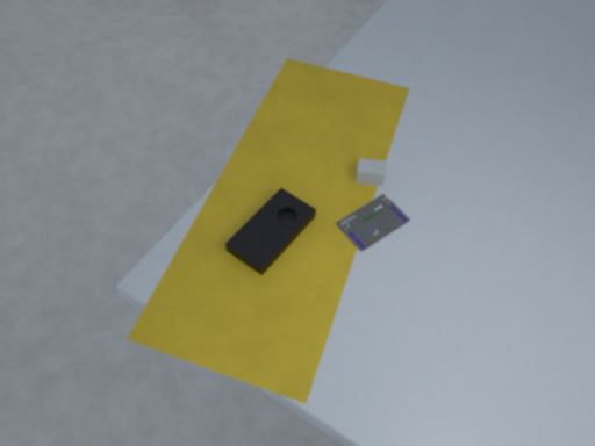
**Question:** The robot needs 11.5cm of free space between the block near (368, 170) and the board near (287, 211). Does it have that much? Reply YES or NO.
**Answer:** NO

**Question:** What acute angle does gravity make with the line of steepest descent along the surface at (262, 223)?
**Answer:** 90°

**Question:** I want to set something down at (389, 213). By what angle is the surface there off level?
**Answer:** 0°

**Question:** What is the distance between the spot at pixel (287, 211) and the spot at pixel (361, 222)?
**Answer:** 9.8cm

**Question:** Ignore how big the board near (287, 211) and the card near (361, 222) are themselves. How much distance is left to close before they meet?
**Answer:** 2.8cm

